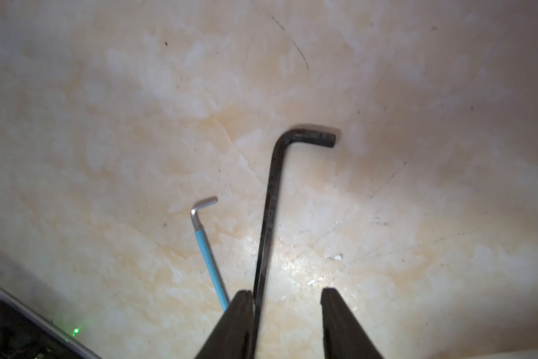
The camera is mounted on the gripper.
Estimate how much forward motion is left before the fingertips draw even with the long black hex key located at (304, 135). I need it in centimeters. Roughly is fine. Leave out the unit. 10
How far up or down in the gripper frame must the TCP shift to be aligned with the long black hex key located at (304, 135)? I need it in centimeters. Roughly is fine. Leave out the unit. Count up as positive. 5
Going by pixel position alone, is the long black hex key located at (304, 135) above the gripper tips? yes
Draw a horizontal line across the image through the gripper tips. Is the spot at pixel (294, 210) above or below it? above
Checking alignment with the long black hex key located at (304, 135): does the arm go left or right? right
